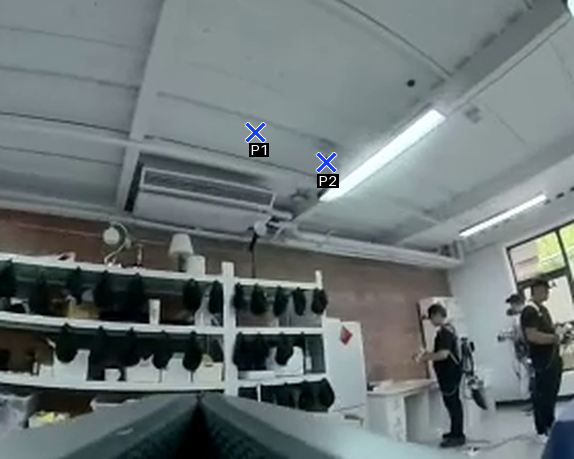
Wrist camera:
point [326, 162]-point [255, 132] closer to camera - Point [255, 132]
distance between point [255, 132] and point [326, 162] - 2.9 feet
